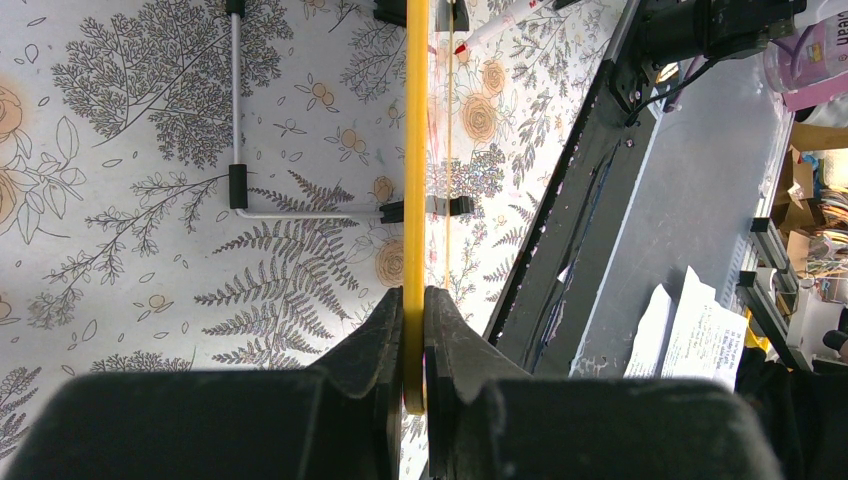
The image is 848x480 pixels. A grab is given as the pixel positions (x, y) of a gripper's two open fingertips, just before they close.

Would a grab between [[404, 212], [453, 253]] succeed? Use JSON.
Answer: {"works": false, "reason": "misses"}

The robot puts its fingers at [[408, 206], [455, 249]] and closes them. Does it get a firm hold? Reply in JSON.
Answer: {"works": false, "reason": "slips"}

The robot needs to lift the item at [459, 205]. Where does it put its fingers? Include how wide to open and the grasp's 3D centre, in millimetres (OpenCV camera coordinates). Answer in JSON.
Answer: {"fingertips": [[445, 184], [446, 228]], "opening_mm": 35, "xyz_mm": [16, -30, 344]}

